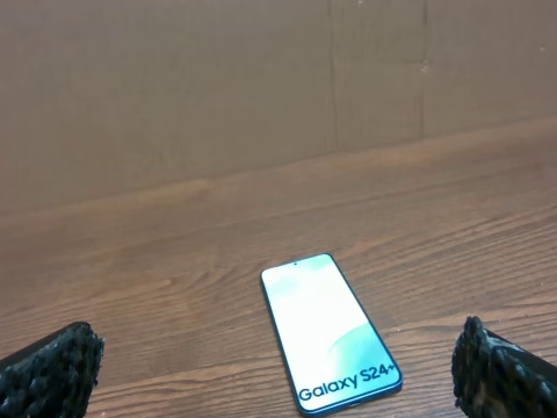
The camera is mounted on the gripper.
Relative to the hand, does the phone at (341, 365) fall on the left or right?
right
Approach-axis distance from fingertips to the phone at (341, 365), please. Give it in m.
0.127 metres
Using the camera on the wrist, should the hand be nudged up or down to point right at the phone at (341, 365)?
down
